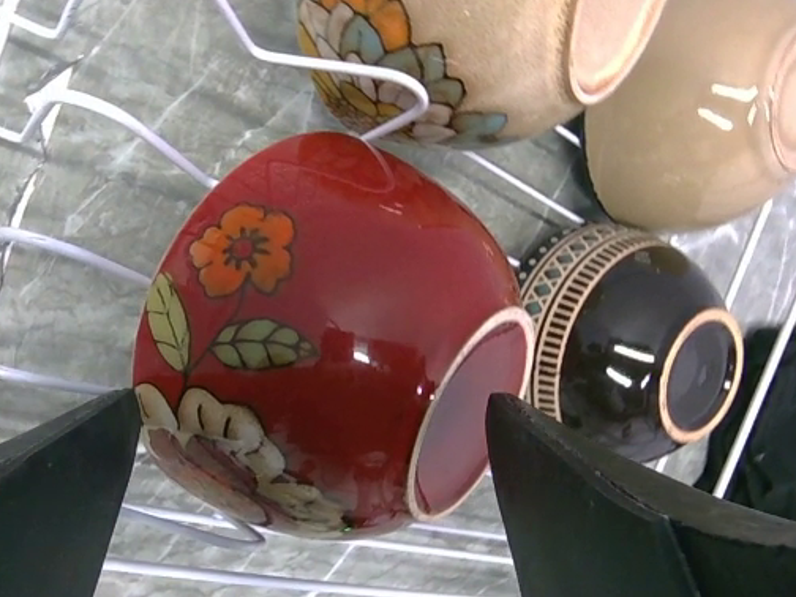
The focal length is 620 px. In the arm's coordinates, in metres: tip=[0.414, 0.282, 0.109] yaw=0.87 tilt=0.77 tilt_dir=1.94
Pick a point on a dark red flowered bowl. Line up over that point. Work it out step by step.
Dark red flowered bowl: pixel (318, 332)
Going straight down, the gripper lands at: (307, 405)
Error right in the picture ≈ -0.004 m
Error up in the picture ≈ 0.022 m
Picture right, in the arm's axes = (cos(yaw), sin(yaw)) = (cos(0.87), sin(0.87)) = (0.645, 0.764)
Picture up, in the arm's axes = (-sin(yaw), cos(yaw)) = (-0.764, 0.645)
Move = error right * picture right + error up * picture up = -0.004 * (0.645, 0.764) + 0.022 * (-0.764, 0.645) = (-0.019, 0.011) m
New position = tip + move = (0.414, 0.282) + (-0.019, 0.011) = (0.395, 0.293) m
Length of the move = sqrt((-0.019)^2 + 0.011^2) = 0.022 m
Lined up before moving (within 0.02 m)? 0.022 >= 0.02, so no
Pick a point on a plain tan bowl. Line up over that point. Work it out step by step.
Plain tan bowl: pixel (697, 103)
Going straight down, the gripper lands at: (307, 405)
Error right in the picture ≈ 0.172 m
Error up in the picture ≈ 0.083 m
Picture right, in the arm's axes = (cos(yaw), sin(yaw)) = (cos(0.87), sin(0.87)) = (0.645, 0.764)
Picture up, in the arm's axes = (-sin(yaw), cos(yaw)) = (-0.764, 0.645)
Move = error right * picture right + error up * picture up = 0.172 * (0.645, 0.764) + 0.083 * (-0.764, 0.645) = (0.048, 0.185) m
New position = tip + move = (0.414, 0.282) + (0.048, 0.185) = (0.462, 0.467) m
Length of the move = sqrt(0.048^2 + 0.185^2) = 0.191 m
Lined up before moving (within 0.02 m)? 0.191 >= 0.02, so no
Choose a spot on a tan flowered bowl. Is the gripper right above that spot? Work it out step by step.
Tan flowered bowl: pixel (444, 32)
Going straight down, the gripper lands at: (307, 405)
Error right in the picture ≈ 0.034 m
Error up in the picture ≈ 0.086 m
Picture right, in the arm's axes = (cos(yaw), sin(yaw)) = (cos(0.87), sin(0.87)) = (0.645, 0.764)
Picture up, in the arm's axes = (-sin(yaw), cos(yaw)) = (-0.764, 0.645)
Move = error right * picture right + error up * picture up = 0.034 * (0.645, 0.764) + 0.086 * (-0.764, 0.645) = (-0.044, 0.081) m
New position = tip + move = (0.414, 0.282) + (-0.044, 0.081) = (0.370, 0.363) m
Length of the move = sqrt((-0.044)^2 + 0.081^2) = 0.092 m
Lined up (within 0.02 m)? 0.092 >= 0.02, so no
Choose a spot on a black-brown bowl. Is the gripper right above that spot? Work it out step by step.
Black-brown bowl: pixel (634, 348)
Going straight down, the gripper lands at: (307, 405)
Error right in the picture ≈ 0.140 m
Error up in the picture ≈ -0.006 m (measured parallel to the ground, though from here the point appears above the landing spot)
Picture right, in the arm's axes = (cos(yaw), sin(yaw)) = (cos(0.87), sin(0.87)) = (0.645, 0.764)
Picture up, in the arm's axes = (-sin(yaw), cos(yaw)) = (-0.764, 0.645)
Move = error right * picture right + error up * picture up = 0.140 * (0.645, 0.764) + (-0.006) * (-0.764, 0.645) = (0.095, 0.103) m
New position = tip + move = (0.414, 0.282) + (0.095, 0.103) = (0.509, 0.385) m
Length of the move = sqrt(0.095^2 + 0.103^2) = 0.140 m
Lined up (within 0.02 m)? 0.140 >= 0.02, so no
